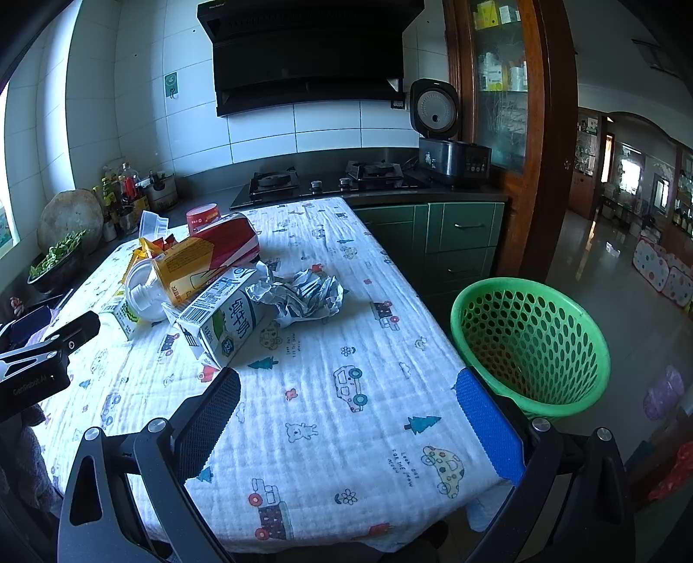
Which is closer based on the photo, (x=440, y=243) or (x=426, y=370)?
(x=426, y=370)

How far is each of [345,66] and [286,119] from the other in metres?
0.385

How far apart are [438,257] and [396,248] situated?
0.196 m

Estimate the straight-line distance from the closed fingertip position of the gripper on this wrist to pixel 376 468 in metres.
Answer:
0.107

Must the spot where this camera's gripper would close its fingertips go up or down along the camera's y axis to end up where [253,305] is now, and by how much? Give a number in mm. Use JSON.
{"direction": "up", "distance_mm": 24}

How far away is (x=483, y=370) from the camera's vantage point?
25.3 centimetres

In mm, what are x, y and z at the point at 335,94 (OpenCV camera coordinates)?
(-44, -935, 984)

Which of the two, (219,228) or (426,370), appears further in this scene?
(219,228)

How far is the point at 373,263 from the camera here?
426 millimetres

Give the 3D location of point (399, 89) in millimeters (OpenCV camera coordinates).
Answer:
(266, -1009, 1002)

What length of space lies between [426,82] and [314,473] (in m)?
1.360

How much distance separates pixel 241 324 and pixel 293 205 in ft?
1.742

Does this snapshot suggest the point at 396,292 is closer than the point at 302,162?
Yes

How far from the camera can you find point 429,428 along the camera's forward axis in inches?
7.71

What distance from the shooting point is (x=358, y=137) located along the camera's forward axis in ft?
3.864

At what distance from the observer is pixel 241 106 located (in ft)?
3.018

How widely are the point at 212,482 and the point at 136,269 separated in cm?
29.5

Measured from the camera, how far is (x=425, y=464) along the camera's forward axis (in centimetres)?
17.0

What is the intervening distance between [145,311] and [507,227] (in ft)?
4.207

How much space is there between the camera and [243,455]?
0.180 m

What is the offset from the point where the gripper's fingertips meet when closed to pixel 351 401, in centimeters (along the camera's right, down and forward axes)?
(0.4, 5.8, 9.6)

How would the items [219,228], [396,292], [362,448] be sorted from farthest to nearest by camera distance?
[396,292] > [219,228] > [362,448]

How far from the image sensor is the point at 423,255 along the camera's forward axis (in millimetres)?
1018

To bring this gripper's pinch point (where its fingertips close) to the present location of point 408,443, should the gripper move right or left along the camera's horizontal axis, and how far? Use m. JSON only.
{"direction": "right", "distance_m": 0.049}

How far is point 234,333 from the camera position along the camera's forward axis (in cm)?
26.9

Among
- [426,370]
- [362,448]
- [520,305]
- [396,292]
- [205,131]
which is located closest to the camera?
[362,448]

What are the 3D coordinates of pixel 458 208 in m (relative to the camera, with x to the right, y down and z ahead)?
(0.438, -0.333, 0.925)
